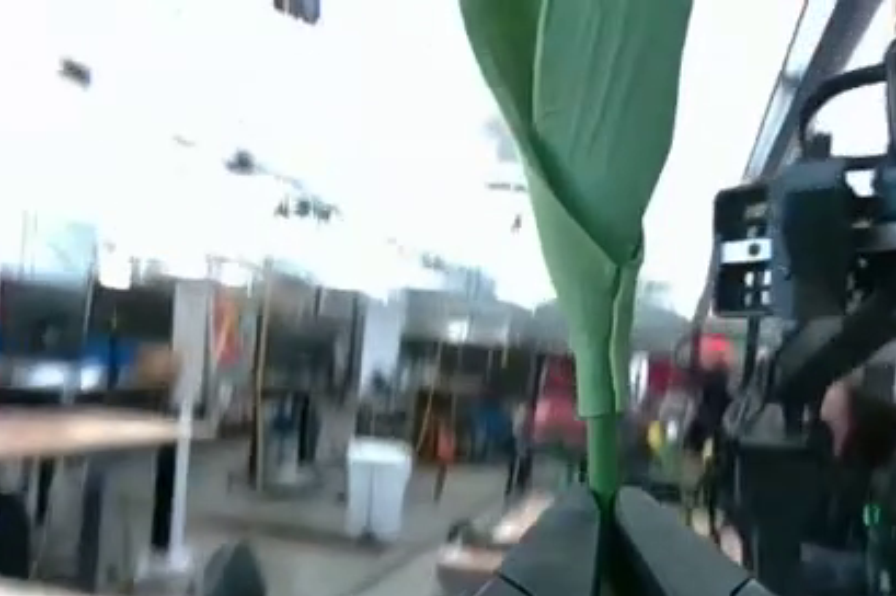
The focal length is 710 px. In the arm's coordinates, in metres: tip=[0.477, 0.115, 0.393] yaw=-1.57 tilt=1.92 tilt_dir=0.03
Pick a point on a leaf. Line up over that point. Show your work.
Leaf: at (581, 132)
Where the gripper would land: below the picture
Offset right in the picture ≈ -0.009 m
Offset up in the picture ≈ -0.018 m, ignoring height (the point only appears above the landing spot because of the viewpoint)
Picture right, in the arm's axes = (cos(yaw), sin(yaw)) = (cos(-1.57), sin(-1.57)) = (0.001, -1.000)
Picture up, in the arm's axes = (-sin(yaw), cos(yaw)) = (1.000, 0.001)
Move = offset right × picture right + offset up × picture up = -0.009 × (0.001, -1.000) + (-0.018) × (1.000, 0.001) = (-0.018, 0.009) m
Target = tip + move = (0.477, 0.115) + (-0.018, 0.009) = (0.459, 0.124) m
Distance to move = √((-0.018)² + 0.009²) = 0.02012 m
Lined up before moving (within 0.02 m)? 0.02012 ≥ 0.02, so no
